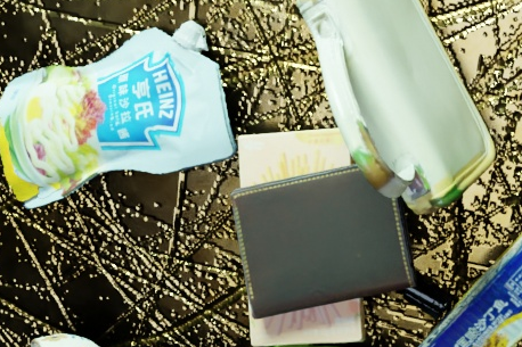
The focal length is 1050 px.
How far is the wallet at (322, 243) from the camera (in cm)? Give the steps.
Opposite edges: (240, 254), (404, 223)
Real span ≈ 11.9 cm
Span in pixels = √((404 − 240)² + (254 − 223)²) = 167 px
Distance = focal length × real span ÷ span in pixels = 1050 × 11.9 ÷ 167 = 74.8 cm
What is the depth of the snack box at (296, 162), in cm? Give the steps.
Opposite edges: (293, 131), (307, 344)
Real span ≈ 15.7 cm
Span in pixels = √((307 − 293)² + (344 − 131)²) = 213 px
Distance = focal length × real span ÷ span in pixels = 1050 × 15.7 ÷ 213 = 77.4 cm
